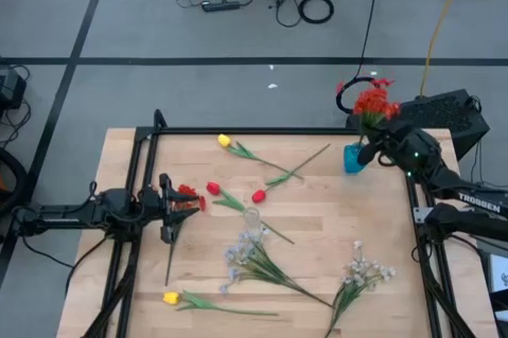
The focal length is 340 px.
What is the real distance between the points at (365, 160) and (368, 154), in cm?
2.4
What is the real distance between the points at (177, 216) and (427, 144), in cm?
62.9
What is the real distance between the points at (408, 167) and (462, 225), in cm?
19.8
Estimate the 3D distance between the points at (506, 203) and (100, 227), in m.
0.947
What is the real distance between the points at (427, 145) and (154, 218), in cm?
69.0
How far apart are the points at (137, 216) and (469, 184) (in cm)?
80.3
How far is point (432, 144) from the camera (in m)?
0.779
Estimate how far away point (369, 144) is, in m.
0.869
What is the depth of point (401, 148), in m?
0.863
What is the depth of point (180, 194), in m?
0.884
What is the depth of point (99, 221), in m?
0.845
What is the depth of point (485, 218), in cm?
81.7
